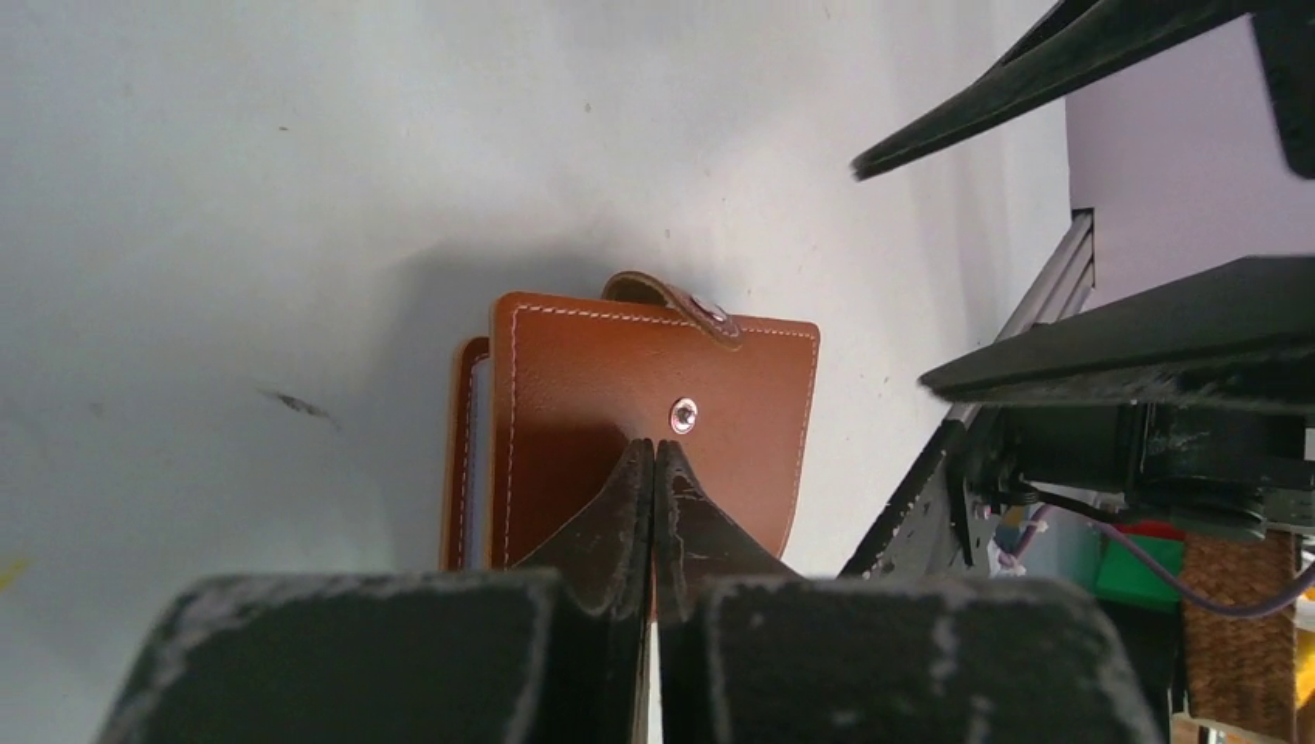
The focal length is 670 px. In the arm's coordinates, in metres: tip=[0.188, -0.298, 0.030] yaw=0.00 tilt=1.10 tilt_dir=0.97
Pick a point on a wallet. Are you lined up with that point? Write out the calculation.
Wallet: pixel (631, 365)
Going straight down, the gripper lands at: (576, 442)
Offset right in the image ≈ -0.005 m (measured in the arm's xy plane; from this camera angle, the point appears right of the landing spot)
Offset up in the image ≈ 0.020 m
Image right, in the arm's axes = (cos(yaw), sin(yaw)) = (cos(0.00), sin(0.00)) = (1.000, 0.000)
Image up, in the arm's axes = (-sin(yaw), cos(yaw)) = (0.000, 1.000)
Move = offset right × image right + offset up × image up = -0.005 × (1.000, 0.000) + 0.020 × (0.000, 1.000) = (-0.005, 0.020) m
Target = tip + move = (0.188, -0.298) + (-0.005, 0.020) = (0.183, -0.278) m
Length of the move = √((-0.005)² + 0.020²) = 0.021 m
Lined up (within 0.02 m)? 0.021 ≥ 0.02, so no
